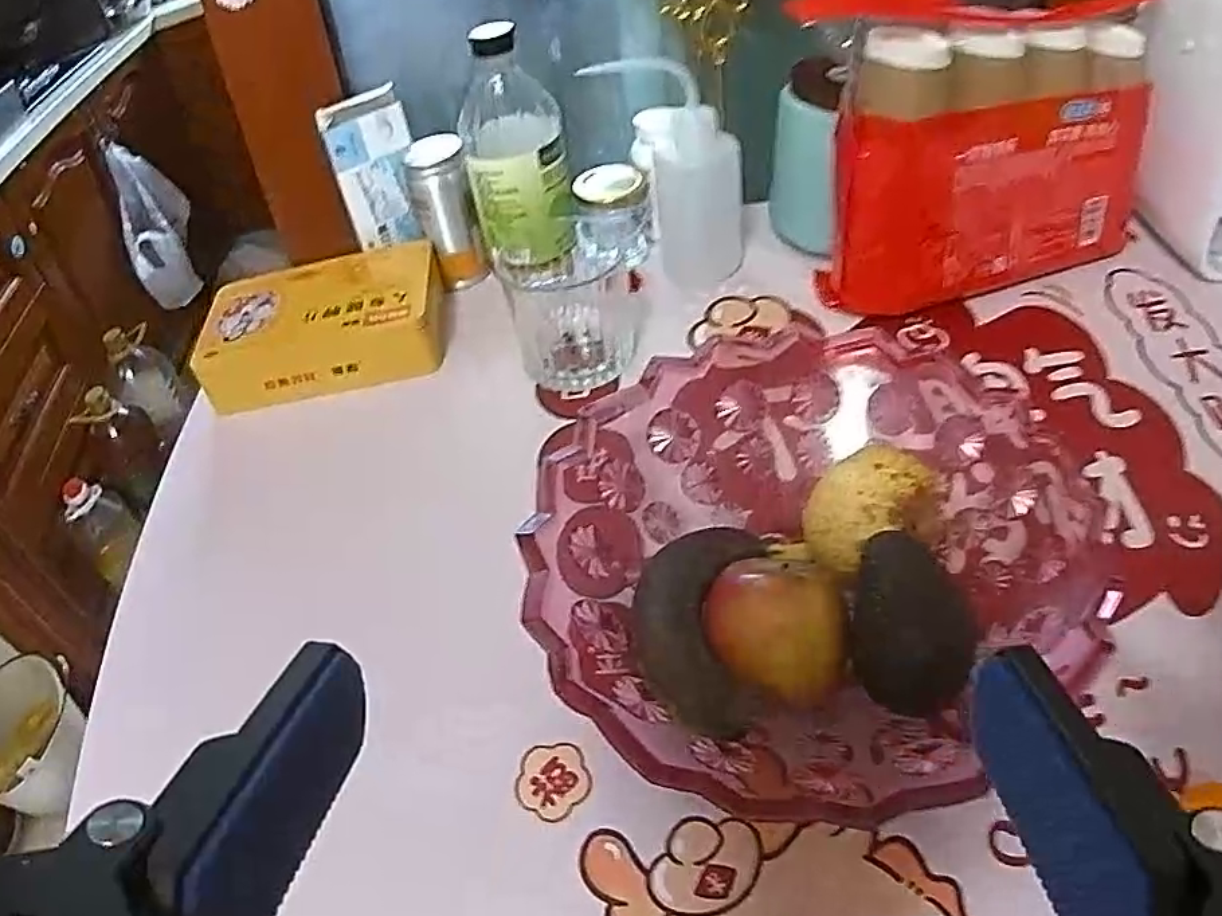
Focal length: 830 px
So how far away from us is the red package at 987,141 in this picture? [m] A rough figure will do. Maybe 0.48 m.
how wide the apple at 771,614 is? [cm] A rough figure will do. Something like 6 cm.
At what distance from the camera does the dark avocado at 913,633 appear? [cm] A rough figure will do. Depth: 32 cm.
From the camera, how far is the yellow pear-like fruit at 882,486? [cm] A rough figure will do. It's roughly 38 cm from the lens.
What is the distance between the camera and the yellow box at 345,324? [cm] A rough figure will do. Roughly 53 cm from the viewpoint.
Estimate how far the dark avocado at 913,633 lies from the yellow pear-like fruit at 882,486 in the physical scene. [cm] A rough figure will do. My estimate is 8 cm.
